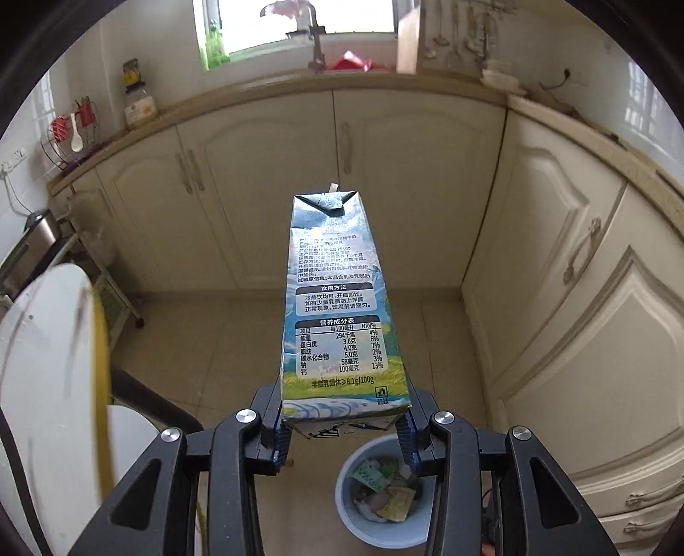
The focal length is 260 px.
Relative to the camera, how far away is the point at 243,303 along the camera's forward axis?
1039 mm

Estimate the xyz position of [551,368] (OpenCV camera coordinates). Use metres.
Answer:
(0.508, 0.180, 0.502)

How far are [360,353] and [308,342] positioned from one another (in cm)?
1.5

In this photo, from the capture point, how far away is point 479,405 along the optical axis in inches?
29.29

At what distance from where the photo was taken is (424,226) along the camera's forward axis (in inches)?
27.14

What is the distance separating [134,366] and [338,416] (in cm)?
118.6

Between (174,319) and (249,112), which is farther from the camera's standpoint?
(174,319)

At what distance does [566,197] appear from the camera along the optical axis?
1.398 feet

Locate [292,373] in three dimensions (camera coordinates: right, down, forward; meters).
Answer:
(-0.014, 0.021, 0.071)

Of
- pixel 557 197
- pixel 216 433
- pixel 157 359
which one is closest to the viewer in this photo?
pixel 216 433

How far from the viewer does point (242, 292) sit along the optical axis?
0.93 m

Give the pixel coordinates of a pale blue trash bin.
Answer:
(421,530)

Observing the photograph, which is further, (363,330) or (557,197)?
(557,197)

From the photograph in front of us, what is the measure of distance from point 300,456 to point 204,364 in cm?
47.0

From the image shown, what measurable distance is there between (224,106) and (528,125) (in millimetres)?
689

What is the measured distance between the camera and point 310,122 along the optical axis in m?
0.49

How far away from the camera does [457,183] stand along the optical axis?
1.901ft

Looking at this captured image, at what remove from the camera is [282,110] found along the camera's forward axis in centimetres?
46.9

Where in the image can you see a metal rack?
(51, 252)
